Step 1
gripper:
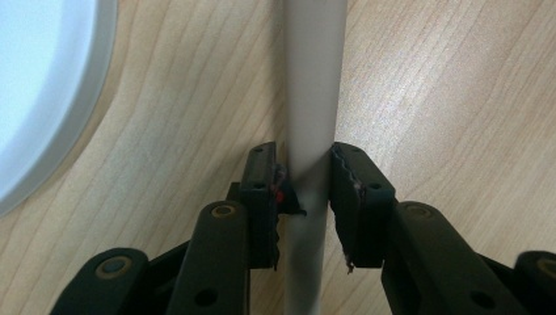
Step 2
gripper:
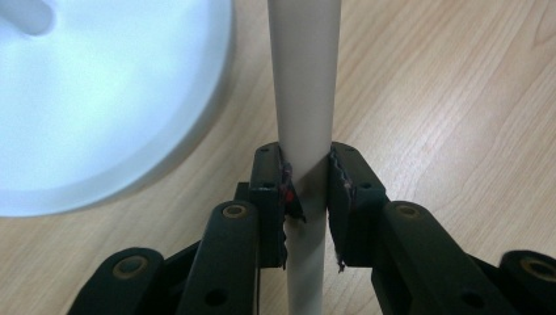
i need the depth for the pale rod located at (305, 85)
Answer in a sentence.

From the lens, the pale rod located at (305, 85) is about 7.8 centimeters away.

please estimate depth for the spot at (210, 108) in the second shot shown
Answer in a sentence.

By my estimate, the spot at (210, 108) in the second shot shown is 15.4 centimeters from the camera.

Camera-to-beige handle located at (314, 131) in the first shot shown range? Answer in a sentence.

In camera coordinates, the beige handle located at (314, 131) in the first shot shown has a depth of 8.6 centimeters.

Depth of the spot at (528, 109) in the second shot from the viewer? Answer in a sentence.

The distance between the lens and the spot at (528, 109) in the second shot is 15.9 centimeters.

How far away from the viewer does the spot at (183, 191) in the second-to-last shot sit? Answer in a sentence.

The distance between the camera and the spot at (183, 191) in the second-to-last shot comes out to 11.5 centimeters.

